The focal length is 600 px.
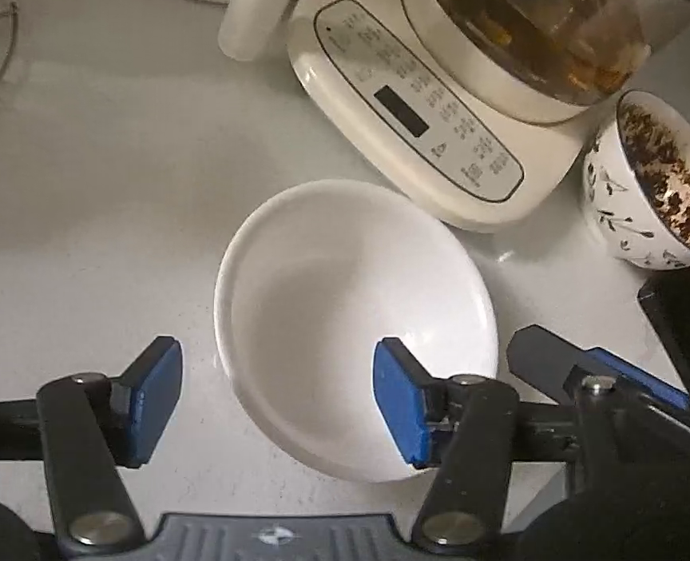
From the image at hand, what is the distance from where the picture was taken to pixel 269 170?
11.22 inches

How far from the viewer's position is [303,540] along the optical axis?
62 millimetres

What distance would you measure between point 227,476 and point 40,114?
0.593 feet

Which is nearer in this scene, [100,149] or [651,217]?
[100,149]

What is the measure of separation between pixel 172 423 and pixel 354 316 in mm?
95

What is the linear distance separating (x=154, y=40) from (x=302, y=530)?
0.929 feet

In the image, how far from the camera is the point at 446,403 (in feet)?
0.376

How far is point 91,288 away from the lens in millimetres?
229

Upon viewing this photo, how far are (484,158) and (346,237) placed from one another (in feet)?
0.310

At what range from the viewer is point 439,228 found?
25.2 cm

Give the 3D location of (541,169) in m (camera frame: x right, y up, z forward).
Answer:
(0.111, 0.059, 0.318)

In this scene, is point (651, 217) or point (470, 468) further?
point (651, 217)

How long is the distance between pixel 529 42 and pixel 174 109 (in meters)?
0.182

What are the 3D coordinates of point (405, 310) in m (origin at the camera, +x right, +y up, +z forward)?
(0.027, -0.014, 0.268)

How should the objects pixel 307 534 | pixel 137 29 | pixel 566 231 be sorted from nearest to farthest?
1. pixel 307 534
2. pixel 137 29
3. pixel 566 231

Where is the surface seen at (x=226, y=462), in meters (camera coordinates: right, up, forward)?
(-0.046, -0.074, 0.229)

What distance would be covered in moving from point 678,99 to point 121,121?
520mm

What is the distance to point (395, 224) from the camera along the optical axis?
0.253 meters

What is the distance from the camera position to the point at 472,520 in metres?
0.066

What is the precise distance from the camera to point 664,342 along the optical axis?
1.209 feet

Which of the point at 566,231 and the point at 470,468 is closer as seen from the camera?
the point at 470,468

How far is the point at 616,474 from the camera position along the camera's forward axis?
7.2 centimetres

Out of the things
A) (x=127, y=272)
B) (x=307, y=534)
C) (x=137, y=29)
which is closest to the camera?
(x=307, y=534)
